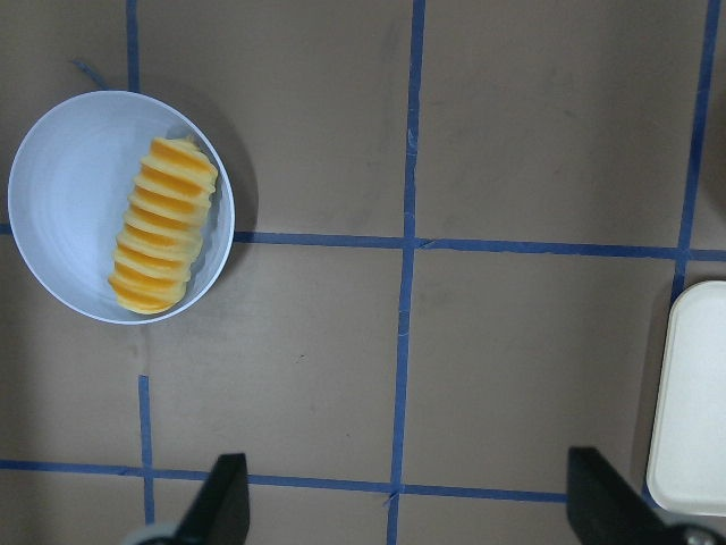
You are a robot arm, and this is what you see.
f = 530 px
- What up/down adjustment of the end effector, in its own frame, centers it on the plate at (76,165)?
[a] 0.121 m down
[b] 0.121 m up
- [b]
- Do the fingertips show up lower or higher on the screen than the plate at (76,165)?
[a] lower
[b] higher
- [a]
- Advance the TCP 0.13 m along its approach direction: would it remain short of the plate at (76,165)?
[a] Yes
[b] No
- [a]
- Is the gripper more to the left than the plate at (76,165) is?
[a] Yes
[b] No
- [b]
